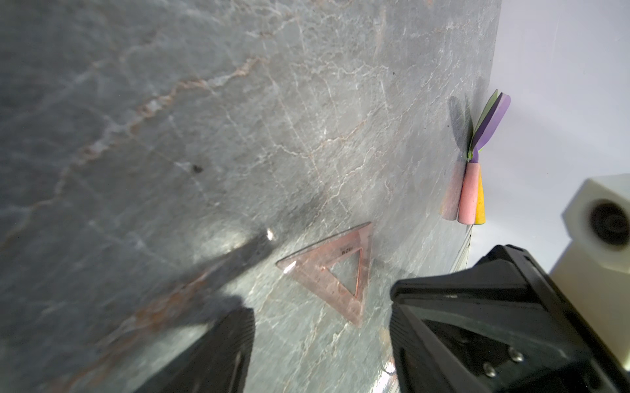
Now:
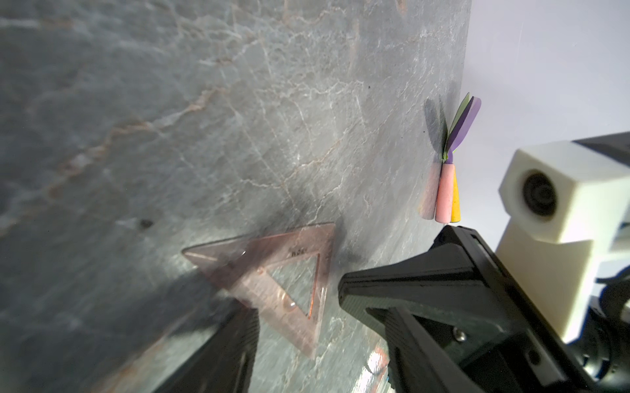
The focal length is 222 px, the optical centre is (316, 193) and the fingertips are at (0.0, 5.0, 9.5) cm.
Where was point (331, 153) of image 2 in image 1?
[355, 133]
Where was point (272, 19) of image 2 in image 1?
[308, 0]
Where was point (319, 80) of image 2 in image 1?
[346, 60]
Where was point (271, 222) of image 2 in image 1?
[298, 189]
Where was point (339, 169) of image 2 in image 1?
[362, 149]
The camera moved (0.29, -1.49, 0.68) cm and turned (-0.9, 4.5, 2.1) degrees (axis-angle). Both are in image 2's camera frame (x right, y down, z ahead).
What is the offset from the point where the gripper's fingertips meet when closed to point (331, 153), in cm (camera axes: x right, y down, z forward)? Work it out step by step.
Same point in image 1: (355, 133)
Lens distortion: small
Corrected for the turn = (355, 133) rotated by (0.9, -4.5, -2.1) degrees = (335, 129)
Parallax in y = 129 − 153 = -24 px
Pixels from centre = 129 − 193 = -64 px
Depth = (focal length × move down − pixels from centre × move ahead) / parallax = (222 × (-1.49) − (-64) × 0.68) / (-24) = (-330.78 − (-43.52)) / (-24) = -287.26 / (-24) = 12.0 cm
Right of the camera ≈ 0.8 cm
Down from the camera ≈ -2.0 cm
Offset = (right, down, depth) − fingertips = (0.8, -2.0, 12.0) − (0.0, 5.0, 9.5) = (0.8, -7.0, 2.5) cm
Between the fingers? no
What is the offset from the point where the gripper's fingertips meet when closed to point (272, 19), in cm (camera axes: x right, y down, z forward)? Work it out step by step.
Same point in image 1: (308, 0)
Lens distortion: small
Corrected for the turn = (308, 0) rotated by (0.9, -4.5, -2.1) degrees = (283, -7)
Parallax in y = -7 − 19 = -26 px
Pixels from centre = -7 − 193 = -200 px
Depth = (focal length × move down − pixels from centre × move ahead) / parallax = (222 × (-1.49) − (-200) × 0.68) / (-26) = (-330.78 − (-136)) / (-26) = -194.78 / (-26) = 7.5 cm
Right of the camera ≈ -1.5 cm
Down from the camera ≈ -5.6 cm
Offset = (right, down, depth) − fingertips = (-1.5, -5.6, 7.5) − (0.0, 5.0, 9.5) = (-1.5, -10.6, -2.0) cm
Between the fingers? no
